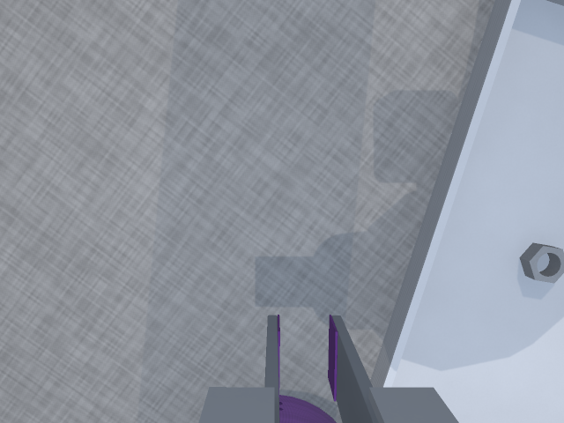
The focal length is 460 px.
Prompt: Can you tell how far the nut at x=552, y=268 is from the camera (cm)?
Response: 21.2 cm

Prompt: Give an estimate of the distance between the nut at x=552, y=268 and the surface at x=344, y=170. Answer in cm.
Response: 10.7 cm

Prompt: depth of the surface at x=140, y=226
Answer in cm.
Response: 21.0 cm

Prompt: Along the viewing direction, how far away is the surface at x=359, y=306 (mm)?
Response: 218 mm

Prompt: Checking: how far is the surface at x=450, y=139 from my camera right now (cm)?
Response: 20.9 cm

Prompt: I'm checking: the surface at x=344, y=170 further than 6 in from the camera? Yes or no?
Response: yes

